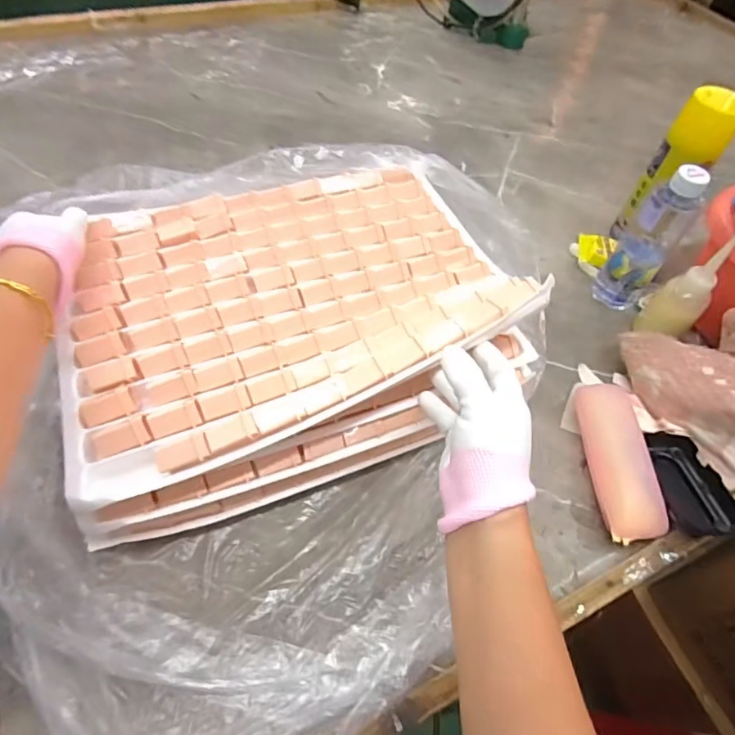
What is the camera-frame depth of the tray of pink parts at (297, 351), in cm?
43.7
